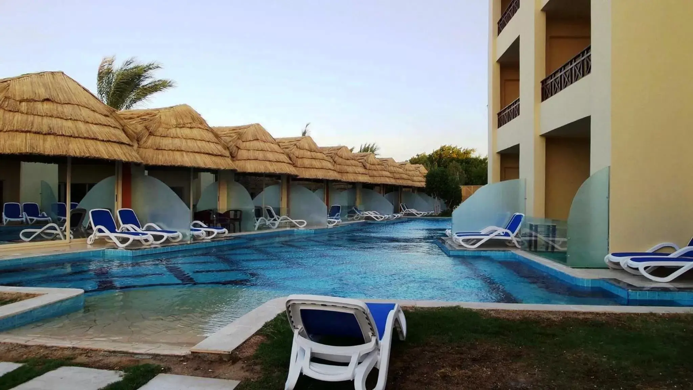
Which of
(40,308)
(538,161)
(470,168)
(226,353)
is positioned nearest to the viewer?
(226,353)

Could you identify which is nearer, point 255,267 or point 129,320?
point 129,320

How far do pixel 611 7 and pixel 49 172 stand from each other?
17.5 m

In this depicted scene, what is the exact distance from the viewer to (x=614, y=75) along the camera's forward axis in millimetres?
7355

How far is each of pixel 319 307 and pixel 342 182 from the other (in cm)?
2021

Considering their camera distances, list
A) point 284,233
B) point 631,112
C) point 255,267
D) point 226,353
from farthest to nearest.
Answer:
point 284,233, point 255,267, point 631,112, point 226,353

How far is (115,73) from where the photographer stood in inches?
937

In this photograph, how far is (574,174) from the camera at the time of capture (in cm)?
1166

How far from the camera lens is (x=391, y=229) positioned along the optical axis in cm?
1941

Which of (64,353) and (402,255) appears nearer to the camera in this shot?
(64,353)

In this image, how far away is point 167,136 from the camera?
12555 millimetres

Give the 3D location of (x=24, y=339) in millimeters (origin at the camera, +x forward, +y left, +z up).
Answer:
(4023, 2717, -1217)

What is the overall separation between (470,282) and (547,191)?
5208mm

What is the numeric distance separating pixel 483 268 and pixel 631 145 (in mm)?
3213

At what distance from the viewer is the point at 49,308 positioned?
5.06 m

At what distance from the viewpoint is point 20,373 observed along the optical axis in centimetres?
317

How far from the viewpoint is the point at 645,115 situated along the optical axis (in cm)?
732

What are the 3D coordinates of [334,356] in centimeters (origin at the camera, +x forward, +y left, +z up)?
(306, 8, -104)

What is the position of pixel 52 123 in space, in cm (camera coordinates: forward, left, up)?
(987, 608, 147)

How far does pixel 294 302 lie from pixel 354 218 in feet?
66.6

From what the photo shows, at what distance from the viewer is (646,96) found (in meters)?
7.34

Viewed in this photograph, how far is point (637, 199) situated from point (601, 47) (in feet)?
8.22
